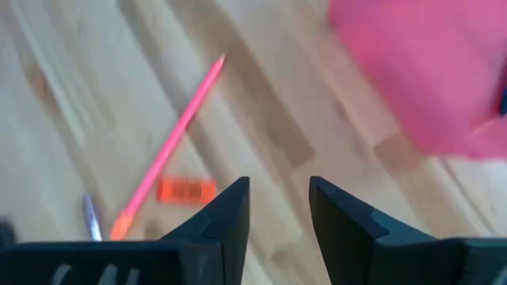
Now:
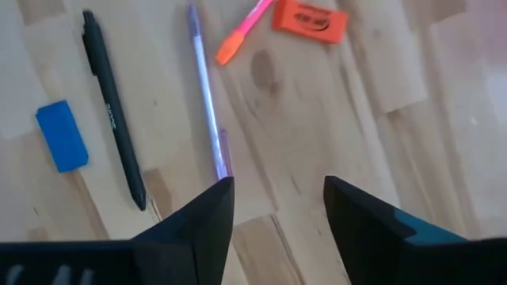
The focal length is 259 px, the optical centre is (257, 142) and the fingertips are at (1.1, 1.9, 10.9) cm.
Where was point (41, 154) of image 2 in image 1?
out of view
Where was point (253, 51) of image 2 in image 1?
[144, 221]
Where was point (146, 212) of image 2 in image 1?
out of view
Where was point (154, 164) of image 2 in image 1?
out of view
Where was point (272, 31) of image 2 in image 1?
[157, 204]
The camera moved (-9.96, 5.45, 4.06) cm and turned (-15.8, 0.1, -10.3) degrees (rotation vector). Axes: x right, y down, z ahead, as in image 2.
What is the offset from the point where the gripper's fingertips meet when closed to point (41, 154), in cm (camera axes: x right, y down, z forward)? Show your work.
Same point in image 1: out of view, so can't triangulate
Depth by eye ≈ 19.0 cm
Right of the camera ≈ -16.1 cm
Down from the camera ≈ 0.9 cm
From the fingertips = (right, down, depth) - fingertips = (-16.1, 0.9, 19.0) - (1.1, 1.9, 10.9) = (-17.2, -1.0, 8.1) cm
Is that point where the fingertips would close? no
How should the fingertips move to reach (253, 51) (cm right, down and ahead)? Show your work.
Same point in image 1: (144, 221)
Lens distortion: small
Corrected for the turn = (144, 221) rotated by (15.8, -0.1, 10.3) degrees = (142, 127)
Parallax in x = 142 - 253 = -111 px
Pixels from centre = 142 - 257 = -115 px
Depth = (focal length · move right - pixels from centre · move ahead) / parallax = (259 · (-9.96) - (-115) · 4.06) / (-111) = (-2579.64 - (-466.9)) / (-111) = -2112.74 / (-111) = 19.0 cm
Right of the camera = (x - centre x) · depth / focal length = (253 - 257) · 19.0 / 259 = -0.3 cm
Down from the camera = (y - centre y) · depth / focal length = (51 - 142) · 19.0 / 259 = -6.7 cm
From the fingertips = (right, down, depth) - fingertips = (-0.3, -6.7, 19.0) - (1.1, 1.9, 10.9) = (-1.4, -8.6, 8.1) cm
Is that point where the fingertips would close? no
